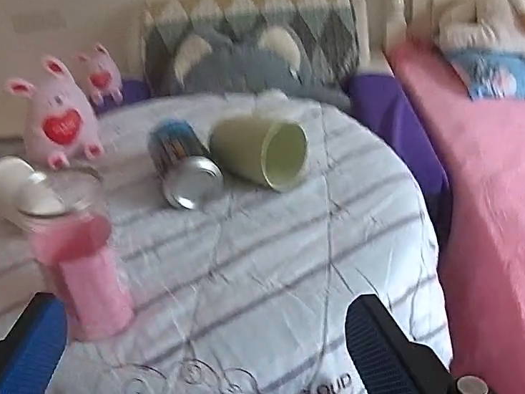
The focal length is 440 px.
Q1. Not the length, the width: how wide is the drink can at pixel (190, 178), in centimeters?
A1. 5.8 cm

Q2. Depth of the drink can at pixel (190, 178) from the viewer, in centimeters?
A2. 46.8 cm

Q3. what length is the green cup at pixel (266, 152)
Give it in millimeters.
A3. 115 mm

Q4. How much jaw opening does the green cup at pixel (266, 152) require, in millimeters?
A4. 70 mm

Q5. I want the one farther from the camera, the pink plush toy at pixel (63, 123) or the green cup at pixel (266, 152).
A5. the pink plush toy

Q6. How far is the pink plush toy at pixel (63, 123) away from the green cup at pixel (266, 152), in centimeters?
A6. 29.4 cm

